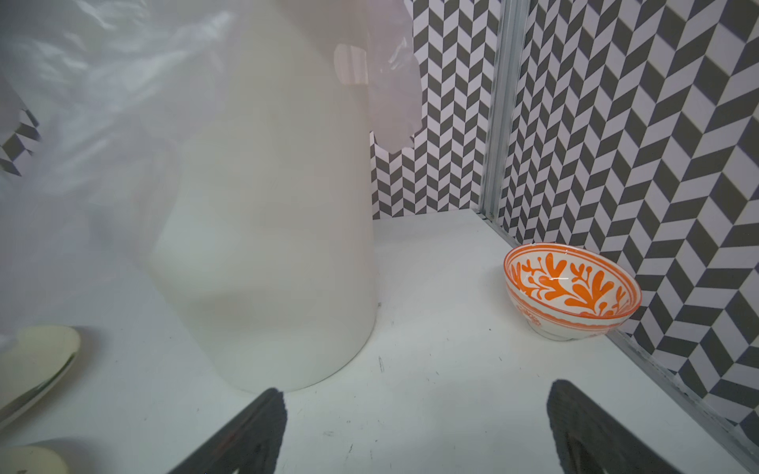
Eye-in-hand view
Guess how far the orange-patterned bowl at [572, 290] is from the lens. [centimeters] about 29.4 cm
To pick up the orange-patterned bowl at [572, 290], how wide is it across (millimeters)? about 120 mm
